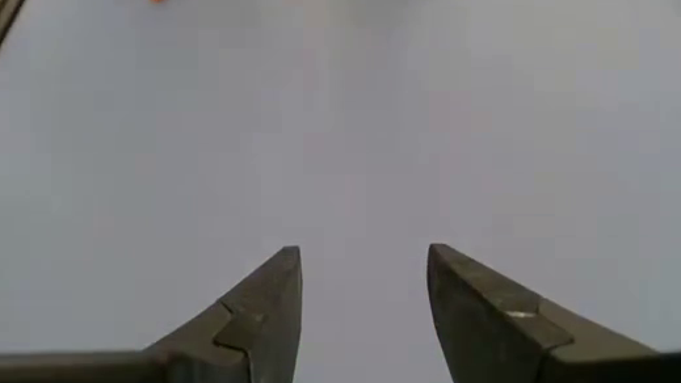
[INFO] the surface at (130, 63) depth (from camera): 33.0 cm
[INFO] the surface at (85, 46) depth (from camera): 33.3 cm
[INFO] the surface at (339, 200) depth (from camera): 29.3 cm
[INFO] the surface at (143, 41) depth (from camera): 34.5 cm
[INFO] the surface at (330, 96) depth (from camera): 34.3 cm
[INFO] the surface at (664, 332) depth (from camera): 27.7 cm
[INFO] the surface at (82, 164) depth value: 27.8 cm
